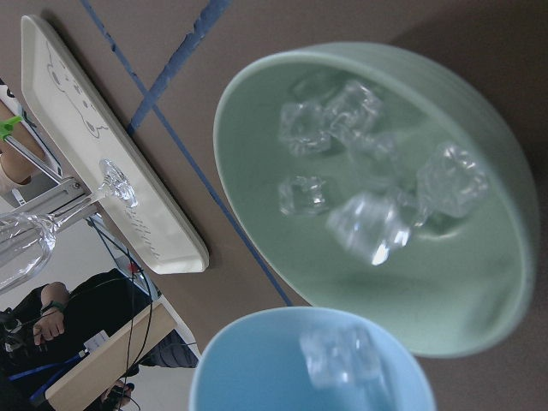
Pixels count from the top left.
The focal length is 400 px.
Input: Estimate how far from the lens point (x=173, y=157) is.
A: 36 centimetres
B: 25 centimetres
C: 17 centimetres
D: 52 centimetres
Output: A
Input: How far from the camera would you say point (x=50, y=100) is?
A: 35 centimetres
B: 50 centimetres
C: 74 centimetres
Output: B
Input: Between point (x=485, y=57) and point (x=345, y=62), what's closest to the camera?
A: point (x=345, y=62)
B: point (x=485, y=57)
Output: A
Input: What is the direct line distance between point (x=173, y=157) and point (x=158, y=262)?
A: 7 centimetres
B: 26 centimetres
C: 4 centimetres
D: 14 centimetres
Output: B
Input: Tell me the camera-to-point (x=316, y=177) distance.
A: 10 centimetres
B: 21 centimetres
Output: B
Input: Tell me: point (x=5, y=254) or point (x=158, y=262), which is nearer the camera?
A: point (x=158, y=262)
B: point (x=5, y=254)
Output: B
